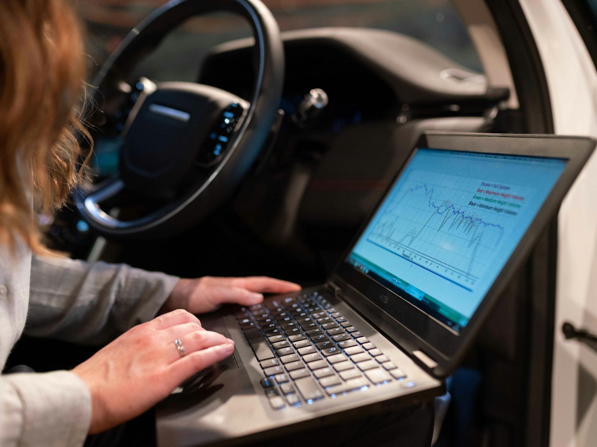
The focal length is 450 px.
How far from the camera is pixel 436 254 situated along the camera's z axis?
0.50 metres

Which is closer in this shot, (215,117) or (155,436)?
(155,436)

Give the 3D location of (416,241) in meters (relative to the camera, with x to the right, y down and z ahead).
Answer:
(0.14, 0.02, 0.54)

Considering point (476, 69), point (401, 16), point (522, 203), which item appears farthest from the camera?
point (401, 16)

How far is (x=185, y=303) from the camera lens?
25.1 inches

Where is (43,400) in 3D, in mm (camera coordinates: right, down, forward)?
(-199, 138, 347)

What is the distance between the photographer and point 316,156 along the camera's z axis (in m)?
1.03

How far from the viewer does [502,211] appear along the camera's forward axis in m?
0.45

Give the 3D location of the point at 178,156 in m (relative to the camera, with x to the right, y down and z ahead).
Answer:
(-0.23, -0.13, 0.84)

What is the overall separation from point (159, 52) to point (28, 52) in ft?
7.92

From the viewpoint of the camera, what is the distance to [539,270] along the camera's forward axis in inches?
26.6

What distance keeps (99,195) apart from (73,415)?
0.68 meters

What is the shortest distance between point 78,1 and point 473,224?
487mm

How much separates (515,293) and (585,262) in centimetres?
11

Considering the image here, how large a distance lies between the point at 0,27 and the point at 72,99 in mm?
74

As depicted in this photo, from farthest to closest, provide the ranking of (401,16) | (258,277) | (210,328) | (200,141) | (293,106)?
1. (401,16)
2. (293,106)
3. (200,141)
4. (258,277)
5. (210,328)

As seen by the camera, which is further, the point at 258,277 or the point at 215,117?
the point at 215,117

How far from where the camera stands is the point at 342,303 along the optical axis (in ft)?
1.98

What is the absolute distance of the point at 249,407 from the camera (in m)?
0.38

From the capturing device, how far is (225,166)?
0.71 meters

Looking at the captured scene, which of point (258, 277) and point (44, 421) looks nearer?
point (44, 421)

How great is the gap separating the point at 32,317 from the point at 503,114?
0.78 meters

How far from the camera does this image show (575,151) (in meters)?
0.41
